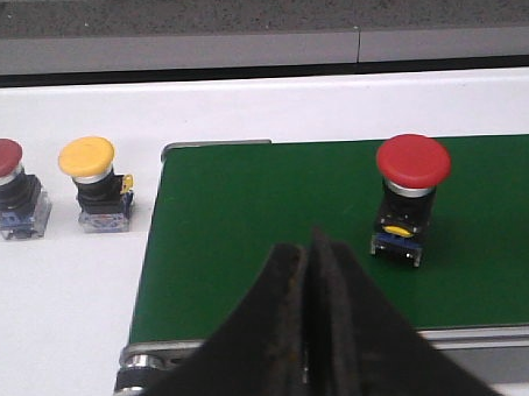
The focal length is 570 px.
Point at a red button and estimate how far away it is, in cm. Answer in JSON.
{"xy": [411, 160], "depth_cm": 30.8}
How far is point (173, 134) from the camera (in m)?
0.525
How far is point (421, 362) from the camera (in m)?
0.070
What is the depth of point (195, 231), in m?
0.364
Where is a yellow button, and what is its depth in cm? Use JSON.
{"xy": [87, 156], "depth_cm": 40.2}
